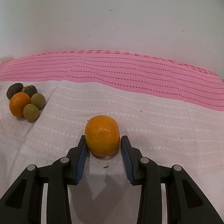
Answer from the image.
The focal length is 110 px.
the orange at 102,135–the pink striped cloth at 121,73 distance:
15.6 centimeters
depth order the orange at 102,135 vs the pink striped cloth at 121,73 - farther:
the pink striped cloth
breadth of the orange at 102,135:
3.4 centimeters
